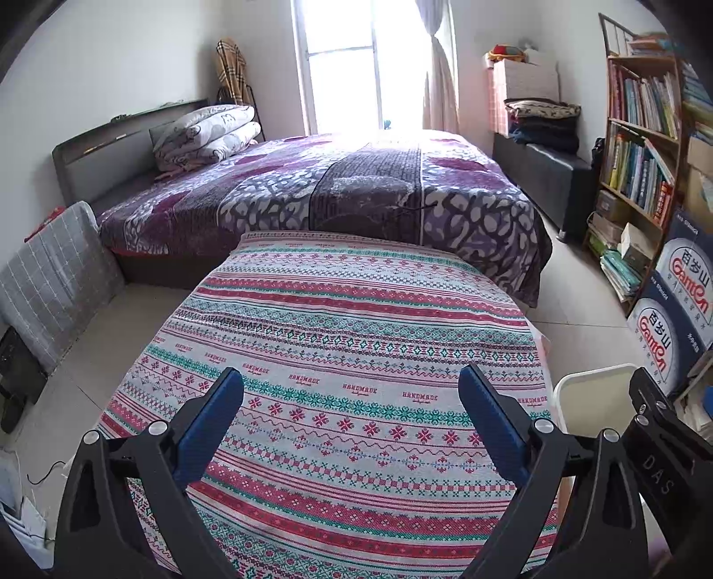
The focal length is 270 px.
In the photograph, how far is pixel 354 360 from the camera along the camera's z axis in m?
0.34

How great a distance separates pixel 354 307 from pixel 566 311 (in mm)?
766

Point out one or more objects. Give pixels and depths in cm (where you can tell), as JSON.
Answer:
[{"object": "cloth", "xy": [348, 321], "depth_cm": 39.6}, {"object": "purple cover", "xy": [339, 187], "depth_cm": 62.2}, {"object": "grey cushion", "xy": [49, 276]}]

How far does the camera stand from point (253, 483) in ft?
0.73

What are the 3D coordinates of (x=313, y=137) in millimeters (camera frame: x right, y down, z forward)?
(-265, -1086, 1666)

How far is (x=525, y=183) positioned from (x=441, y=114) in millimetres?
1049

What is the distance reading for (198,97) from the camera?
5.460 feet

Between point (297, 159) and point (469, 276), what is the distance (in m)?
0.85

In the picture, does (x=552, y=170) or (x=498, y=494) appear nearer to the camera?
(x=498, y=494)

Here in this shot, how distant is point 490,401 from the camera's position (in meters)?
0.08

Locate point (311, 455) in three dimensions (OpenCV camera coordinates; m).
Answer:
(-0.041, 0.166, 0.247)

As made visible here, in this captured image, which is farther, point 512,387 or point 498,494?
point 512,387

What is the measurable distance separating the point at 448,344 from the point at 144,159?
207.0cm

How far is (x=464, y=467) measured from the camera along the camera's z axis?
21.9 cm

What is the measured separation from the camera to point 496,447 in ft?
0.24

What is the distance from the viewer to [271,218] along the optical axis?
0.66 metres

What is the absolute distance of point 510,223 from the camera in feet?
1.68

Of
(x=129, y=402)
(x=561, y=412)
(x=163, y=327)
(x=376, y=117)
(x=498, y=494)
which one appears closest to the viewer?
(x=498, y=494)
